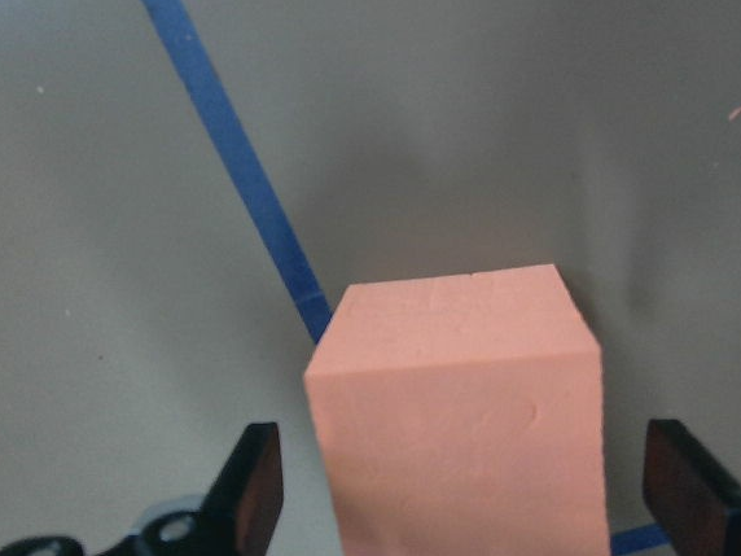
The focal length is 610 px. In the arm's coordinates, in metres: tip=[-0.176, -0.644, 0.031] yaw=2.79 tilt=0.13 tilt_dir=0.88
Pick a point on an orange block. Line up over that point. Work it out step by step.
Orange block: pixel (452, 386)
Where the gripper would land: (462, 433)
Error right in the image ~ -0.003 m
Error up in the image ~ 0.028 m
Image right, in the arm's axes = (cos(yaw), sin(yaw)) = (cos(2.79), sin(2.79)) = (-0.939, 0.344)
Image up, in the arm's axes = (-sin(yaw), cos(yaw)) = (-0.344, -0.939)
Move = error right * image right + error up * image up = -0.003 * (-0.939, 0.344) + 0.028 * (-0.344, -0.939) = (-0.007, -0.027) m
New position = tip + move = (-0.176, -0.644) + (-0.007, -0.027) = (-0.183, -0.671) m
Length of the move = sqrt((-0.007)**2 + (-0.027)**2) = 0.028 m
Lined up already (within 0.02 m)? 0.028 >= 0.02, so no
